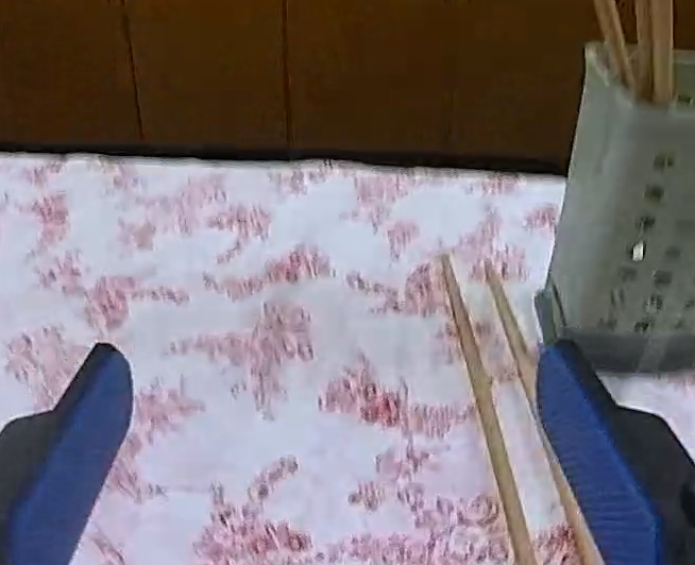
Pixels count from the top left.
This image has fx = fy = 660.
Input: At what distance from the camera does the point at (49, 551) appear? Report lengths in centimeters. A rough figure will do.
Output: Close to 8 cm.
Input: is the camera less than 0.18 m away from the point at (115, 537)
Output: No
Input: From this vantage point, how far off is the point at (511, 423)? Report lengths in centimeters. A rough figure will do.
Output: 29 cm.
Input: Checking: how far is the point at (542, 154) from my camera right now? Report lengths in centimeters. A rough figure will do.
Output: Roughly 160 cm from the viewpoint.
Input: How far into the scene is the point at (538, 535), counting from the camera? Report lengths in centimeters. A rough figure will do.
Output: Close to 25 cm.
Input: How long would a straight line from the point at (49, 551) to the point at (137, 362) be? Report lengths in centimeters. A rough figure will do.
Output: Roughly 24 cm.
